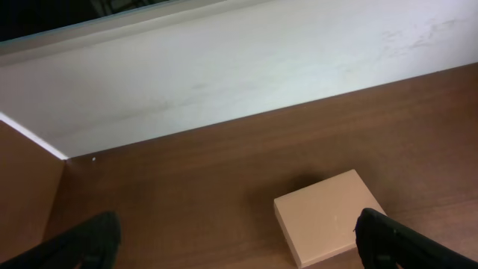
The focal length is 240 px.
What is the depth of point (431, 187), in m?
0.60
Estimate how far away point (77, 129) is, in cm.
73.4
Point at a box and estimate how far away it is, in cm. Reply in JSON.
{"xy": [319, 210], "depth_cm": 50.2}
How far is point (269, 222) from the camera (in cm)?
60.7
